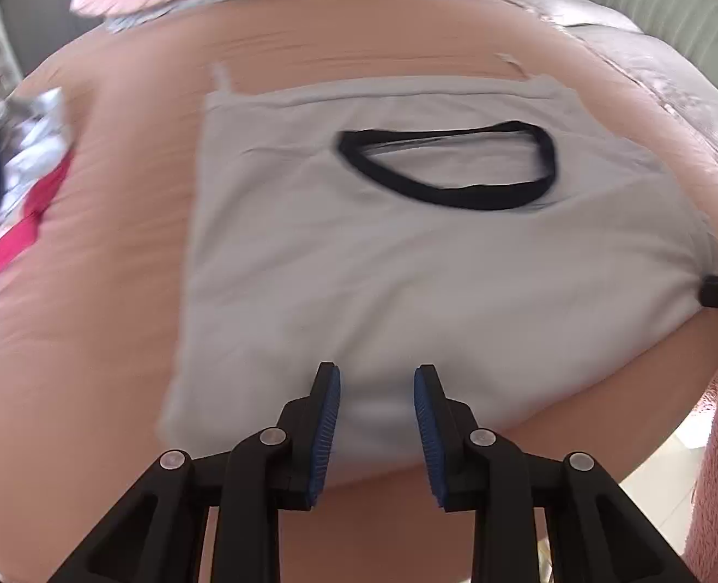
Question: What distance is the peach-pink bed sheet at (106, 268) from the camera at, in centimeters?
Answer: About 18.7 cm.

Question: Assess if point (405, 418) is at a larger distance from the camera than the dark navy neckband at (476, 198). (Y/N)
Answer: N.

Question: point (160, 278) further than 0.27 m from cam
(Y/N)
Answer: N.

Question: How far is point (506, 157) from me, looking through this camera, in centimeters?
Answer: About 22.7 cm.

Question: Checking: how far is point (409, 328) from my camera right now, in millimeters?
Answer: About 148 mm.

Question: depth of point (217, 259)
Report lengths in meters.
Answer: About 0.174 m.

